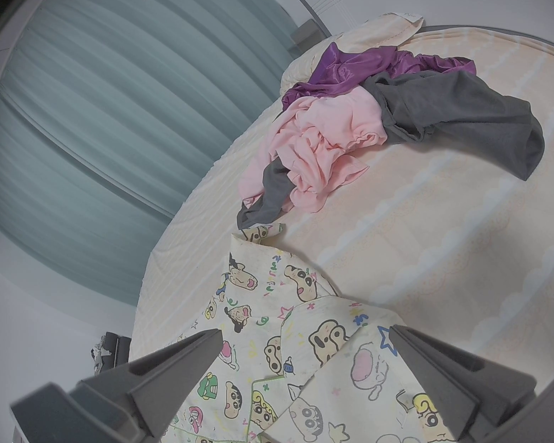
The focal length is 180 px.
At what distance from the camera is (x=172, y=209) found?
1.480 meters

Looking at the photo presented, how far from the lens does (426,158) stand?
0.574ft

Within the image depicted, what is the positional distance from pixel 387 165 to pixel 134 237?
1.970 meters

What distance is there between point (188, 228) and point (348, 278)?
719mm

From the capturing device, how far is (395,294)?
13.4 centimetres

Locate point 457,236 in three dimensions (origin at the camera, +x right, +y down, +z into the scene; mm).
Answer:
(158, 9, 116)

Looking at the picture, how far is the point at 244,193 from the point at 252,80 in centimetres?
118.4

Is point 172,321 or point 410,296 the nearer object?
point 410,296

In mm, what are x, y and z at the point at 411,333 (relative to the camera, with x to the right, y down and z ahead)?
(61, 51, 61)

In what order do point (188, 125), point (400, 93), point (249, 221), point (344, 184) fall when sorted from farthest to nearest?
point (188, 125) → point (249, 221) → point (344, 184) → point (400, 93)

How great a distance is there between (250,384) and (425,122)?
1.135 ft

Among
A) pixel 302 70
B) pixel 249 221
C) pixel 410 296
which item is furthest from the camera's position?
pixel 302 70

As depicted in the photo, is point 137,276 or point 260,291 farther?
point 137,276

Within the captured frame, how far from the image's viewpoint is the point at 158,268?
858mm

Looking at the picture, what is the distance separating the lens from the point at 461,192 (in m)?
0.129

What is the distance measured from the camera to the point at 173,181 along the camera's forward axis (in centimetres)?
136.7

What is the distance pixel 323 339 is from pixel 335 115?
0.263 m

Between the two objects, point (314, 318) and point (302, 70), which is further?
point (302, 70)

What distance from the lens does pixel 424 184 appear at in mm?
163

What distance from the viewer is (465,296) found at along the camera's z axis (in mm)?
90

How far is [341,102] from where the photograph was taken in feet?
0.730

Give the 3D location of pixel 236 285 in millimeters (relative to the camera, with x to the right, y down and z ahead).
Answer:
(-57, 86, 243)

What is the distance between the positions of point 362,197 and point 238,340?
0.254 meters
